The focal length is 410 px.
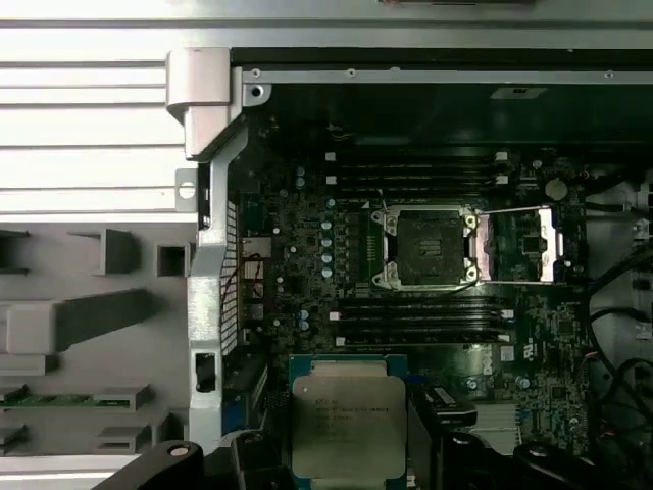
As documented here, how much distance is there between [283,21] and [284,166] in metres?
0.148

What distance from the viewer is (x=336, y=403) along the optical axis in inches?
5.94

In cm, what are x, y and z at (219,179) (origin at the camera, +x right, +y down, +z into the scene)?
(-5.8, -3.9, 22.3)

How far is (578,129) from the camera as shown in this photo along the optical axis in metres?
0.317

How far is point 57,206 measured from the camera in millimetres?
376

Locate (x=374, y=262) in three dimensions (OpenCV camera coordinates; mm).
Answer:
(44, 12, 357)

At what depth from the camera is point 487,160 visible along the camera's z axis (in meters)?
0.357

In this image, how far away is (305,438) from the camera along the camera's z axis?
0.494 feet

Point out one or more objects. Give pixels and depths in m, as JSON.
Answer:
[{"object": "dark square socket", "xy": [428, 248], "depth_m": 0.358}, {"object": "cpu", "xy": [347, 413], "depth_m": 0.150}]

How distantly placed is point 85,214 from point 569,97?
400mm

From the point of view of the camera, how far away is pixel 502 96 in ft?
0.831

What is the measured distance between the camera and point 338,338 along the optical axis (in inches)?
13.66

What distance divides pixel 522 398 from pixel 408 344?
0.114m

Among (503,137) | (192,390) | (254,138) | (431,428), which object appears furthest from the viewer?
(503,137)

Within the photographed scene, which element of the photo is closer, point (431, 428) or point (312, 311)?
point (431, 428)

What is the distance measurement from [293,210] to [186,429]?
0.210 metres

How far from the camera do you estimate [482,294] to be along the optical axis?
14.08 inches

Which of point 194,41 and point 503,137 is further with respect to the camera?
point 194,41
